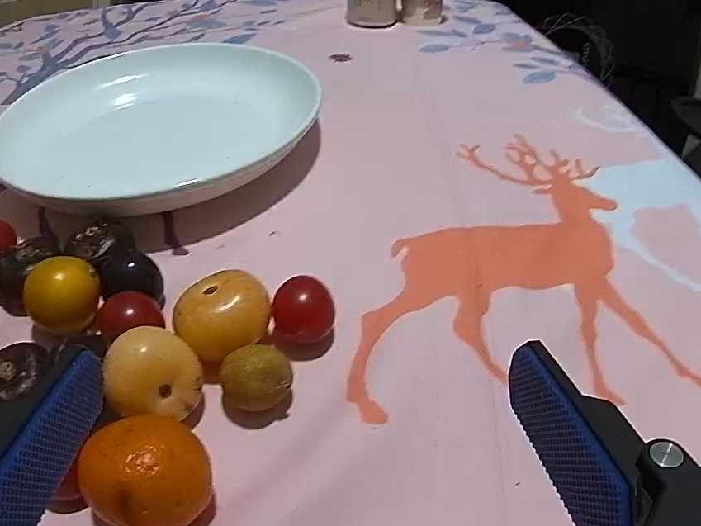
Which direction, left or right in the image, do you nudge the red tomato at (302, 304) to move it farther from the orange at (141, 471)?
Right.
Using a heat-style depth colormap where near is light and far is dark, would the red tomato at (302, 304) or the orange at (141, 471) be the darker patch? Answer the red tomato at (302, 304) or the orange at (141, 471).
The red tomato.
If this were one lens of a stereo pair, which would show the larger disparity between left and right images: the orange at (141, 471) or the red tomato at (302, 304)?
The orange.
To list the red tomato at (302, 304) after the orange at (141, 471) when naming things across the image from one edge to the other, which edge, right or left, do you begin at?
Left.
